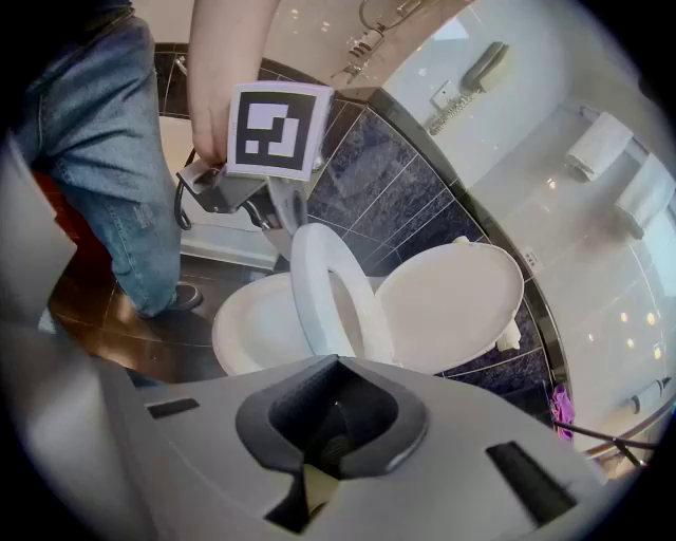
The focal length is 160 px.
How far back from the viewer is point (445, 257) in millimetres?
443

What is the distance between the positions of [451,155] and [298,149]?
0.650m

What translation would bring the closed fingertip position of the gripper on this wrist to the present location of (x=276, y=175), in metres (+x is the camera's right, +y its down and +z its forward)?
(-0.039, -0.127, -0.004)

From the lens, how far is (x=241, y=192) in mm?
113

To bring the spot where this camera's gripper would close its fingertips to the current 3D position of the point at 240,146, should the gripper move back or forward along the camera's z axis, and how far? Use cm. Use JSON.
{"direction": "back", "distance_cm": 2.4}

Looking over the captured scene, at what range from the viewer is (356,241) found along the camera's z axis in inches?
30.57

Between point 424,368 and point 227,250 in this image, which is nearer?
point 424,368

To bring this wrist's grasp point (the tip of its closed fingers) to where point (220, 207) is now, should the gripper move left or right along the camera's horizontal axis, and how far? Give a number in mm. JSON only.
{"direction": "left", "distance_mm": 113}

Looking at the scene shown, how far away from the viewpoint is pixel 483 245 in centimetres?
36.3

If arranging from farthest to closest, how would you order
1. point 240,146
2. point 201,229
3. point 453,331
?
point 201,229, point 453,331, point 240,146

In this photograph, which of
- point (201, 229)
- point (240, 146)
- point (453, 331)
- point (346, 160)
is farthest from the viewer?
point (201, 229)

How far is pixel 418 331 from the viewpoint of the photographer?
44.9 cm

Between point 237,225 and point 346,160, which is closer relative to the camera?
point 346,160

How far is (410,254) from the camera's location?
2.622ft

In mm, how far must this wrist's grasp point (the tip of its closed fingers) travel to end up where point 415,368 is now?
455

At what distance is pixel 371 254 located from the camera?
2.925 feet

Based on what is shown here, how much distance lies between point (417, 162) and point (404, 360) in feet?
2.184

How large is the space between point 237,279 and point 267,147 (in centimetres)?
80.6

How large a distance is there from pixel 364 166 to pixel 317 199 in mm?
198

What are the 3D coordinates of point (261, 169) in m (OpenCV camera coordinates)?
(-0.056, -0.077, 0.097)

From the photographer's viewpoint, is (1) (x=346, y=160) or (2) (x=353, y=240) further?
(2) (x=353, y=240)

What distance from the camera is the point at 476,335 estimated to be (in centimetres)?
33.1

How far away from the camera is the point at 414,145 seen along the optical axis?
397mm

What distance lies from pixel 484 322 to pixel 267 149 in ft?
1.772

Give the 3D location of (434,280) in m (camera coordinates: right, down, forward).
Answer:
(0.301, 0.015, 0.455)

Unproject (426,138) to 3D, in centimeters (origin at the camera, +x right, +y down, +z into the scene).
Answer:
(28.0, -43.5, 37.8)

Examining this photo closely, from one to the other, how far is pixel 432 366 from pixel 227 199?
0.564 metres
